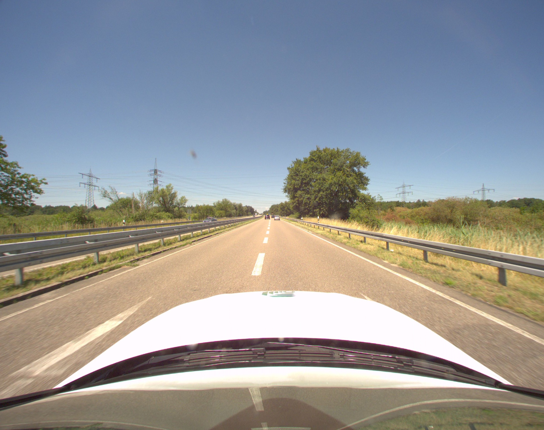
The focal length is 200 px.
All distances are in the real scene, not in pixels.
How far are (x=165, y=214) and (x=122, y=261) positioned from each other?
51.6 m

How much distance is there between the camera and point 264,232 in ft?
58.9

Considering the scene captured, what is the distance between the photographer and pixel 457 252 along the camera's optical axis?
16.2 ft

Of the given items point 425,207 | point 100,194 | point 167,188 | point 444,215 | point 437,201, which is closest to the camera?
point 444,215

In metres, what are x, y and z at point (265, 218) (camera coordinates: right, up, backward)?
(-3.85, -1.78, -75.27)

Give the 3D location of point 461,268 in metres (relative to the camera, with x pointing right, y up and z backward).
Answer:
(4.58, -1.33, -5.02)

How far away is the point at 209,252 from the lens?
8642 millimetres

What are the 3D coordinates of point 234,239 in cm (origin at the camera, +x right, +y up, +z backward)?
(-274, -165, -1339)

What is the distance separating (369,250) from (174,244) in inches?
369

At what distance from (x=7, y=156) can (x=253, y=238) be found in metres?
24.0

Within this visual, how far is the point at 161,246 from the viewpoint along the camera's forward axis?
984 cm

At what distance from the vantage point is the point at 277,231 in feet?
62.0

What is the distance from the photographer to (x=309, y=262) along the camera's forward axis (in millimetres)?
6559

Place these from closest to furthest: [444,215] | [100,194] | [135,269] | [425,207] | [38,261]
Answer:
[38,261]
[135,269]
[444,215]
[100,194]
[425,207]

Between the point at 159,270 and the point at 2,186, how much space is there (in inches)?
924

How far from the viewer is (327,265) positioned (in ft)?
19.9

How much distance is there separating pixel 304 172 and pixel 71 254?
40.1 meters

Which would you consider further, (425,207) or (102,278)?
(425,207)

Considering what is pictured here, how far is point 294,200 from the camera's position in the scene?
43.6 meters

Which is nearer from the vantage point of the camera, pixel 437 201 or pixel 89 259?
pixel 89 259

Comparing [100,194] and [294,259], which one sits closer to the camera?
[294,259]

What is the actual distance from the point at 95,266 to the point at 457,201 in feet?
144

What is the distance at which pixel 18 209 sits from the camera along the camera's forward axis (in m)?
17.7
